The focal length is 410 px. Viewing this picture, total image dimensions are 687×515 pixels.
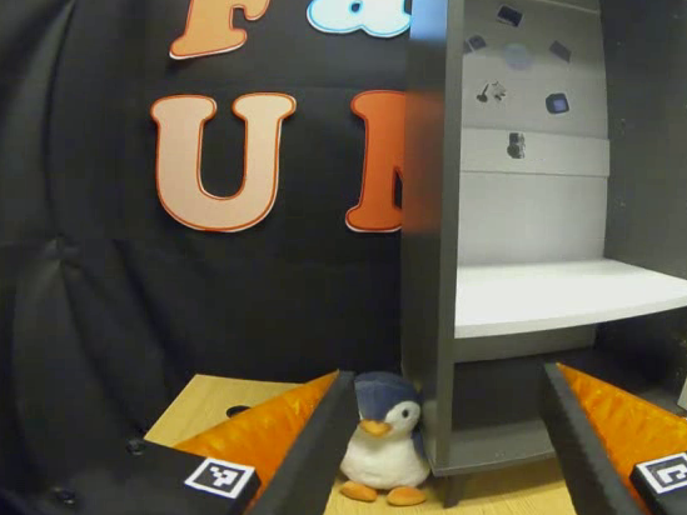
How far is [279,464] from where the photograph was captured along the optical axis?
9.7 cm

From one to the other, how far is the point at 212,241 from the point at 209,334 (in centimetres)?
24.7

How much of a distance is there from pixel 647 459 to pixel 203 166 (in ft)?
2.738

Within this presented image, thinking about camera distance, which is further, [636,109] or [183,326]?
[183,326]

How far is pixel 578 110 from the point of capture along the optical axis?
578mm

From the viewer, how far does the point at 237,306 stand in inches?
33.32

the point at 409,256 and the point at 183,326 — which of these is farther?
the point at 183,326

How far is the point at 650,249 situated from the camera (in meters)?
0.492

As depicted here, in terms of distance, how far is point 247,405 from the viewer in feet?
2.497

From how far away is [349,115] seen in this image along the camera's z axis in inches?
28.39

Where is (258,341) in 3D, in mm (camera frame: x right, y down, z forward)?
(-195, 215, 866)

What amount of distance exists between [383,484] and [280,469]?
50.6 centimetres

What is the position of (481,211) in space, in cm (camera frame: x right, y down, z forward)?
(22.6, -8.3, 62.8)

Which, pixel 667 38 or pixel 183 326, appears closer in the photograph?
pixel 667 38

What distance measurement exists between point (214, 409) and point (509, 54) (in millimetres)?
943

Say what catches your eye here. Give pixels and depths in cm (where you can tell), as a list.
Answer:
- grey cabinet (431, 151)
- penguin plush (386, 451): 47.9 cm

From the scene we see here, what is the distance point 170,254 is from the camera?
83.1cm

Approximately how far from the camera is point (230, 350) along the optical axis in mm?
883
